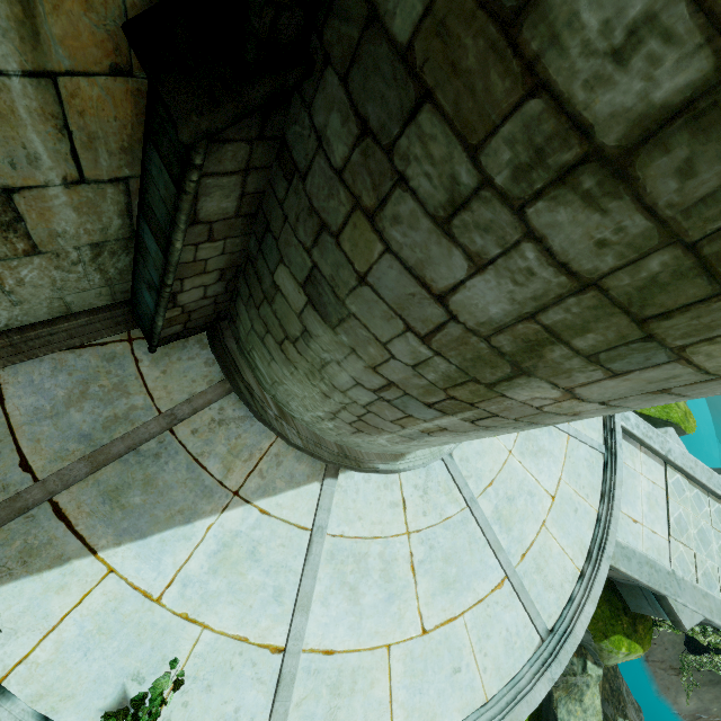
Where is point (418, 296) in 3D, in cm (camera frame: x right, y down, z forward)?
(40, -43, 246)

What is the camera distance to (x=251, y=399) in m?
5.54

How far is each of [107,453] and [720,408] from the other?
4694 cm

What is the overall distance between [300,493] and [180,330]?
9.75ft

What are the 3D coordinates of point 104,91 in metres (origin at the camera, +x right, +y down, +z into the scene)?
(-1.80, -1.89, 2.53)

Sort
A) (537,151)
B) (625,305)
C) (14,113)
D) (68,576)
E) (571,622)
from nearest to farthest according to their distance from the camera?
(537,151) < (625,305) < (14,113) < (68,576) < (571,622)

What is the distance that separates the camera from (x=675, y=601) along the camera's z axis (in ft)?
26.9

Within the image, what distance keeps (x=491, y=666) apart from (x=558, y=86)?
7.75 m

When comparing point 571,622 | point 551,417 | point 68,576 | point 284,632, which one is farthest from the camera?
point 571,622

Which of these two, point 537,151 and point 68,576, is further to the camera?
point 68,576

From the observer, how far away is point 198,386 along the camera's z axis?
5328 millimetres

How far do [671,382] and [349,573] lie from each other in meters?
4.89

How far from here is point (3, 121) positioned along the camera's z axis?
240 centimetres

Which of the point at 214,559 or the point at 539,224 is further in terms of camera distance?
the point at 214,559

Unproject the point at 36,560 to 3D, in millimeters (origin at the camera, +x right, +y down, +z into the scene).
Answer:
(-3608, 2227, 4016)

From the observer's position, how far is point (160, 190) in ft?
10.2

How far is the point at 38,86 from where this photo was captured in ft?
7.60

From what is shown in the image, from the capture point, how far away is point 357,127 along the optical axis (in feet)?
6.77

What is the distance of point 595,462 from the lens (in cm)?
872

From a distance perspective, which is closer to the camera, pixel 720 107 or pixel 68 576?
pixel 720 107

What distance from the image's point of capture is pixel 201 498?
16.1ft

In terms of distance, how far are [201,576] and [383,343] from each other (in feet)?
13.1

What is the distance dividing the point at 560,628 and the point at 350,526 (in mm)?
4632
